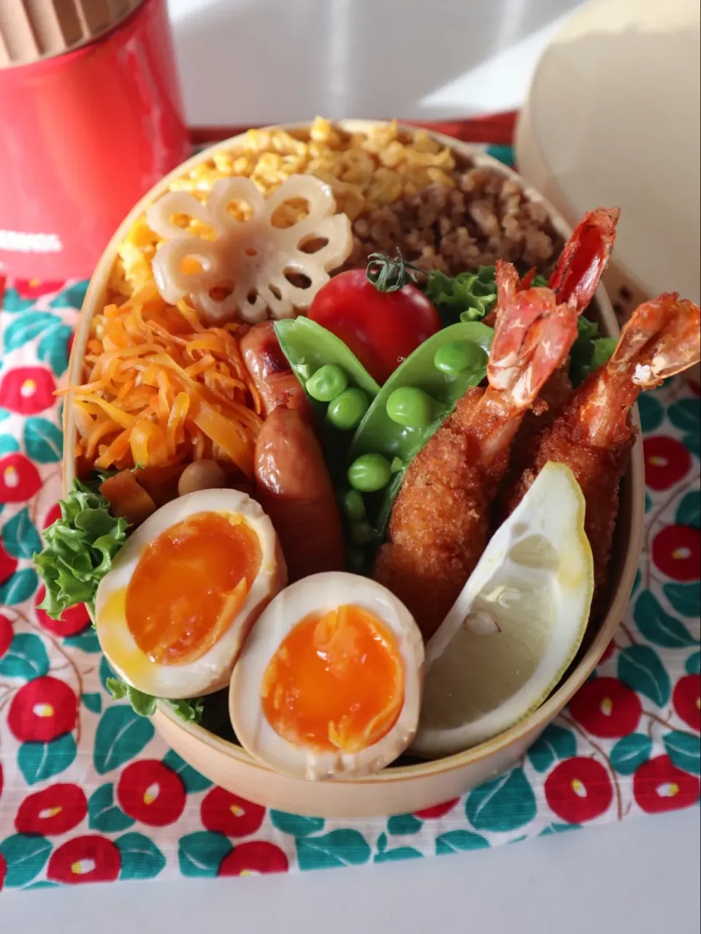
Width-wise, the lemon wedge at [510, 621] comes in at 2.7 cm.
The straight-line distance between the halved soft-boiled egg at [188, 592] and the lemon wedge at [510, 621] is 6.8 cm.
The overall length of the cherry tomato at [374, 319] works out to 2.8 cm.
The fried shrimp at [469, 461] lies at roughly 27.1 cm from the camera.
